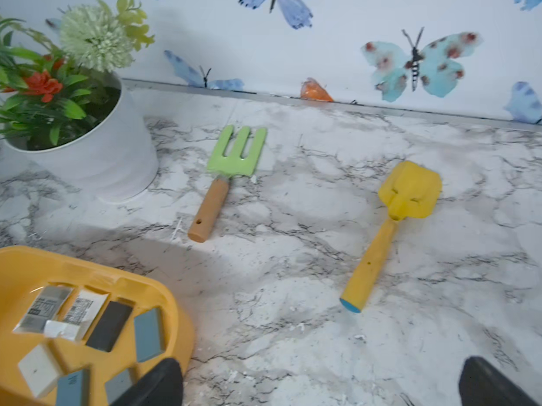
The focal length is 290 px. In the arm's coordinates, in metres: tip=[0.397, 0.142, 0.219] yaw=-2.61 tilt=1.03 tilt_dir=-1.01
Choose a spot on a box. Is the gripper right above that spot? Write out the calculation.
Box: at (30, 259)
Spot straight below the gripper: (326, 397)
Offset right in the image ≈ -0.314 m
Offset up in the image ≈ 0.115 m
Image right, in the arm's axes = (cos(yaw), sin(yaw)) = (cos(-2.61), sin(-2.61)) = (-0.862, -0.507)
Image up, in the arm's axes = (-sin(yaw), cos(yaw)) = (0.507, -0.862)
Move = offset right × image right + offset up × image up = -0.314 × (-0.862, -0.507) + 0.115 × (0.507, -0.862) = (0.329, 0.060) m
New position = tip + move = (0.397, 0.142) + (0.329, 0.060) = (0.726, 0.202) m
Length of the move = √(0.329² + 0.060²) = 0.334 m
Lined up (within 0.02 m)? 0.334 ≥ 0.02, so no
